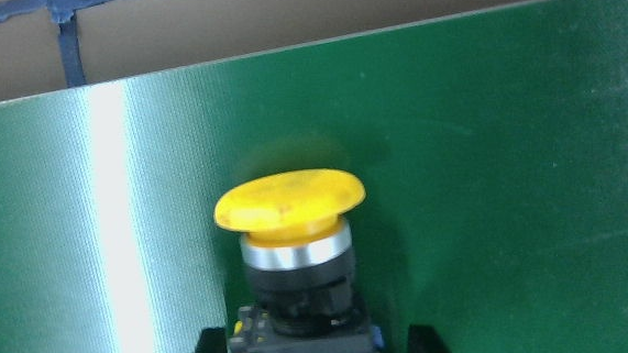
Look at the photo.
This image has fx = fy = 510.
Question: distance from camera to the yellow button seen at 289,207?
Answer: 0.133 m.

